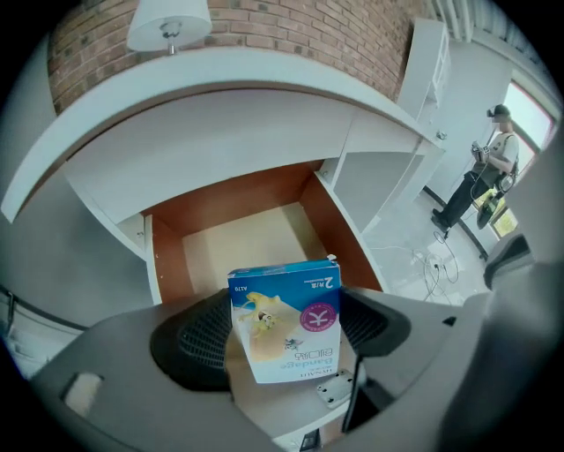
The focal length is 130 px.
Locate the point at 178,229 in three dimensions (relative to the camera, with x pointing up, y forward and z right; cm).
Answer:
(-1.1, 20.7, -19.6)

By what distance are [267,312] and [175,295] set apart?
151mm

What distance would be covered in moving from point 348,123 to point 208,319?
245mm

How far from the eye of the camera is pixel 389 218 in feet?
3.406

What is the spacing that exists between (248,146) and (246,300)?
130 mm

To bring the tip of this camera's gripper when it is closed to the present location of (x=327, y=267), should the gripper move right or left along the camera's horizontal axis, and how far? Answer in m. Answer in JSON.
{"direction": "right", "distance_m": 0.020}

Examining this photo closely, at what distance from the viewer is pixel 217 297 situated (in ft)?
0.223

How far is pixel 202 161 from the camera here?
0.100 m

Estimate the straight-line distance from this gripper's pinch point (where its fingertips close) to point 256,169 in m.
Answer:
0.122

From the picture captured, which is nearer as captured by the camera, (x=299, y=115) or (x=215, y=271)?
(x=299, y=115)

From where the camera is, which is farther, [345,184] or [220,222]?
[345,184]

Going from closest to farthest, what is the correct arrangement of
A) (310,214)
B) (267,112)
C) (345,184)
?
1. (267,112)
2. (310,214)
3. (345,184)

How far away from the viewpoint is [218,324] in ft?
0.204

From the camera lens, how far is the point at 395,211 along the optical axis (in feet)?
3.652

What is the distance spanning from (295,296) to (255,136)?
0.448ft

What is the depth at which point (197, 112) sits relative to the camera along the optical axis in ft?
0.229

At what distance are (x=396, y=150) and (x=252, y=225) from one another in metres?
0.461

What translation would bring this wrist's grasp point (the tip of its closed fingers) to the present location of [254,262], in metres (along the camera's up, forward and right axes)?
(-0.020, 0.132, -0.066)

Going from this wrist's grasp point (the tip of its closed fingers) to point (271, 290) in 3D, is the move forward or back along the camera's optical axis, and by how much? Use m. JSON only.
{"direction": "back", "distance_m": 0.028}

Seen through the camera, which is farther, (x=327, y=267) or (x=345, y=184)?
(x=345, y=184)

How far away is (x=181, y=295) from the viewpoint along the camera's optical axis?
15.0 cm

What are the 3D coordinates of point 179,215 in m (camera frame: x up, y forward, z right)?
(0.013, 0.182, -0.171)

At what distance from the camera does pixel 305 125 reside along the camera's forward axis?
124 mm

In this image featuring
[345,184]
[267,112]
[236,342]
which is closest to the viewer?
[267,112]

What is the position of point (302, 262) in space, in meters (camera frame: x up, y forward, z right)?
(-0.028, 0.092, 0.013)

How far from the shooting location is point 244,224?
27.1 cm

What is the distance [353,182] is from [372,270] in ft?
2.125
